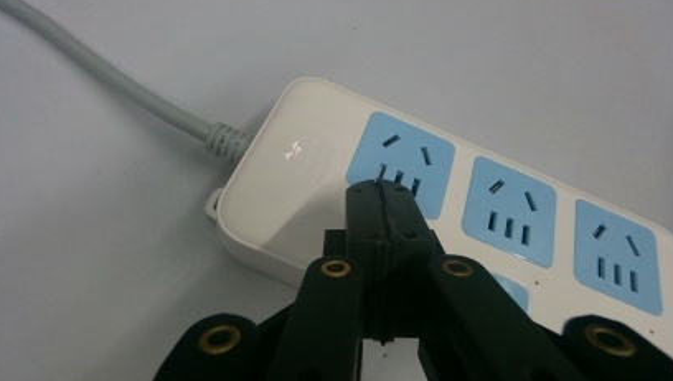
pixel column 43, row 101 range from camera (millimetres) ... 143
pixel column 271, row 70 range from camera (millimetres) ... 172
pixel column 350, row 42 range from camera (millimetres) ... 189
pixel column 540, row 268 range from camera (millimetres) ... 119
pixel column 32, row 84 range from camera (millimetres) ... 145
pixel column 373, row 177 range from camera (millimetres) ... 123
